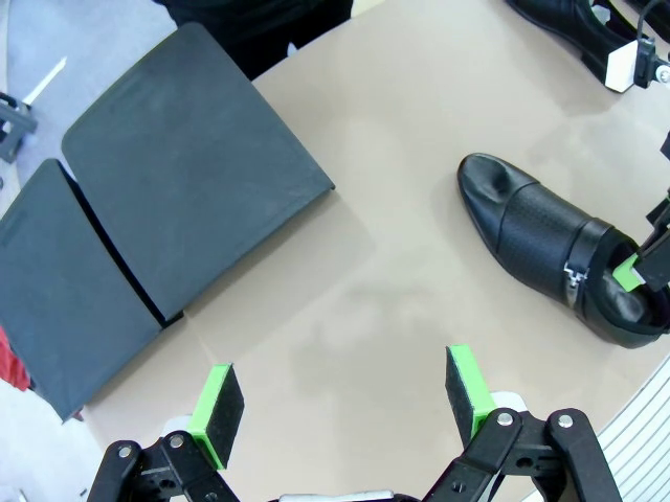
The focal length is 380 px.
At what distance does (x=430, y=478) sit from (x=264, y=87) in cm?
49.9

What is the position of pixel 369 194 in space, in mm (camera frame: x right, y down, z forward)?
(33, -68, 405)

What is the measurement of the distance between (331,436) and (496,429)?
32.0 cm

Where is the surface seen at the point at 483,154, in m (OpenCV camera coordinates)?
(0.150, -0.106, 0.366)

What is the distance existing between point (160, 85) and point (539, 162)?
0.424 metres

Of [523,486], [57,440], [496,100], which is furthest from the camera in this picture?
[57,440]

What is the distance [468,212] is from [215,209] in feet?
0.846

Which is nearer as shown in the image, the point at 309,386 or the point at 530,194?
the point at 530,194

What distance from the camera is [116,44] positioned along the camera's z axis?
1598mm

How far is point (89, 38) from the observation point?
1661 mm

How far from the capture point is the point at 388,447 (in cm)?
35.9

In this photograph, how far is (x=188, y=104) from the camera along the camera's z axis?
0.343 m

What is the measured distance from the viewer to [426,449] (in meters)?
0.353

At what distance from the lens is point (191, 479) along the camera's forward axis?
8.0 cm

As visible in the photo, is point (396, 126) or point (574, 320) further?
point (396, 126)

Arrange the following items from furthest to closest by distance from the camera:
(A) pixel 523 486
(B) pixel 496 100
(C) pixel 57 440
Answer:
(C) pixel 57 440 > (B) pixel 496 100 > (A) pixel 523 486

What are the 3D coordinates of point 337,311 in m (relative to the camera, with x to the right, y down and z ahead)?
(-0.001, 0.056, 0.389)

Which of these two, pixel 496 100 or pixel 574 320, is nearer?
pixel 574 320

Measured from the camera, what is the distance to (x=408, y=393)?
36.6 centimetres

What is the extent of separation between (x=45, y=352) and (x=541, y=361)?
1.852 ft

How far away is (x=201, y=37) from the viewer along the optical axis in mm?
337

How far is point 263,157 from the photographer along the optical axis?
13.64 inches

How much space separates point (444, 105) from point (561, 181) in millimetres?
163
